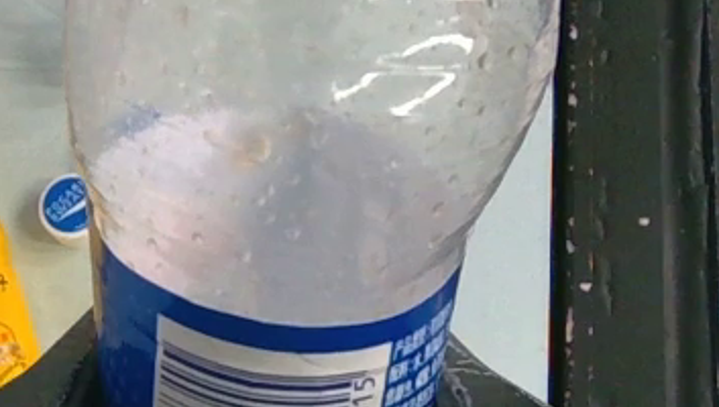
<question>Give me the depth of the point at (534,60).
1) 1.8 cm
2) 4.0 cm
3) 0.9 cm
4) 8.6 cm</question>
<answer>4</answer>
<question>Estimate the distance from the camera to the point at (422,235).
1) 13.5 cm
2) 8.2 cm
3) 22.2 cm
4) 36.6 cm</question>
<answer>2</answer>
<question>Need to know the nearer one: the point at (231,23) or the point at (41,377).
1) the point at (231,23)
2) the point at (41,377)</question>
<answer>1</answer>
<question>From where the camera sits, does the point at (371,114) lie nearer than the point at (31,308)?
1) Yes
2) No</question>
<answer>1</answer>
